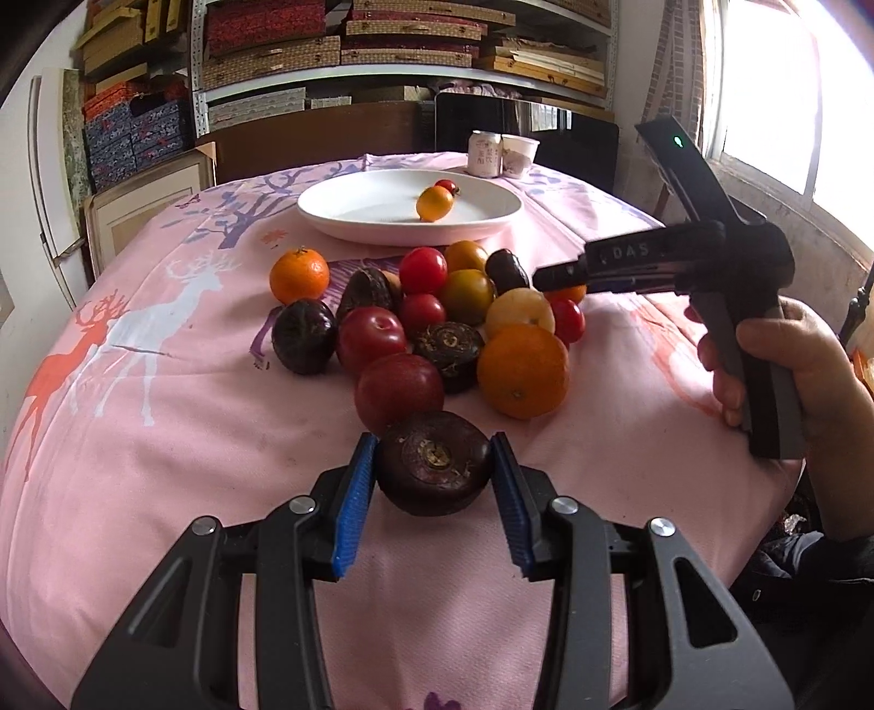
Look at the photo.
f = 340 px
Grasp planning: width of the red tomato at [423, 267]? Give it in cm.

My estimate is 2.9 centimetres.

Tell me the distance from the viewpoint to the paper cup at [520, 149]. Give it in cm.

Roughly 52.8 centimetres.

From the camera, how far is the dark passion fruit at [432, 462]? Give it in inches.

Estimated at 4.3 inches.

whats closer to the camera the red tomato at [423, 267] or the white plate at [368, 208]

The red tomato is closer to the camera.

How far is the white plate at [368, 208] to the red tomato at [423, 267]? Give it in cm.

They're about 23.9 centimetres apart.

